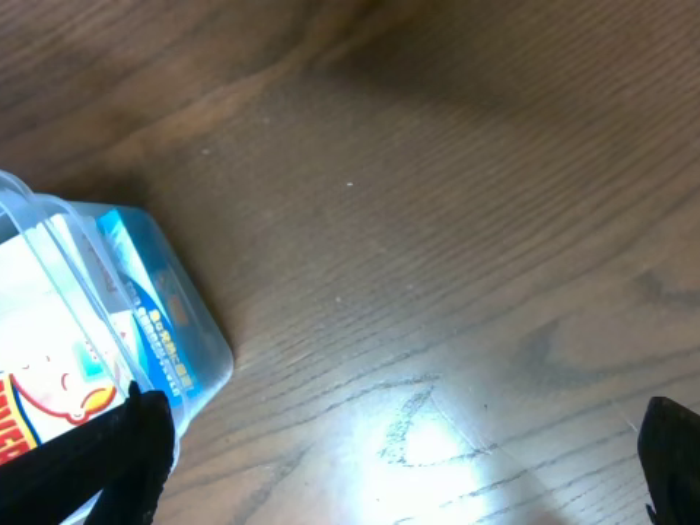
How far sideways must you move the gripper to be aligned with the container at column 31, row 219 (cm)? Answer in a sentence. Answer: Relative to the jaws, the side-to-side position of the container at column 31, row 219 is 13.3 centimeters left.
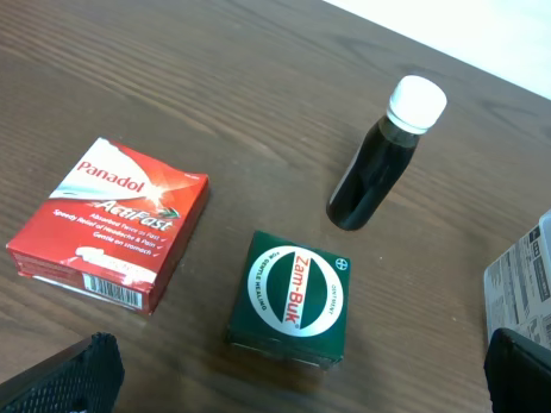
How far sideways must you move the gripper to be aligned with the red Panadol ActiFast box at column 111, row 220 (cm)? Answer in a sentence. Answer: Relative to the jaws, the side-to-side position of the red Panadol ActiFast box at column 111, row 220 is 9.6 centimeters left.
